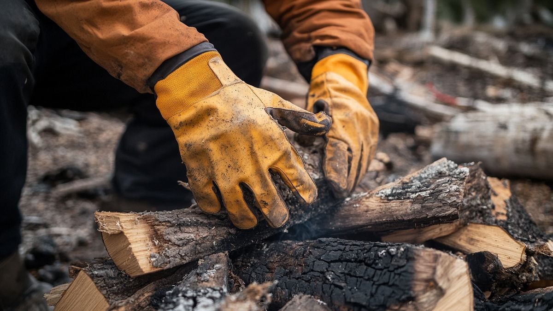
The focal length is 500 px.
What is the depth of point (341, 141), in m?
0.710
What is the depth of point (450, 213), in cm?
61.5
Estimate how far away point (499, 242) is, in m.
0.666
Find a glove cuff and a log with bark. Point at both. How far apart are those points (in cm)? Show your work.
Glove cuff: pixel (187, 85), depth ≈ 61.8 cm
Log with bark: pixel (220, 236), depth ≈ 62.6 cm
Difference in the image plane ≈ 19.3 cm
Depth difference = 62.6 − 61.8 = 0.8 cm
Total distance = √(difference in the image plane² + depth difference²) = √(19.3² + 0.8²) = 19.3 cm
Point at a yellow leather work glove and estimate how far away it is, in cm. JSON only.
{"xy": [235, 139], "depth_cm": 60.0}
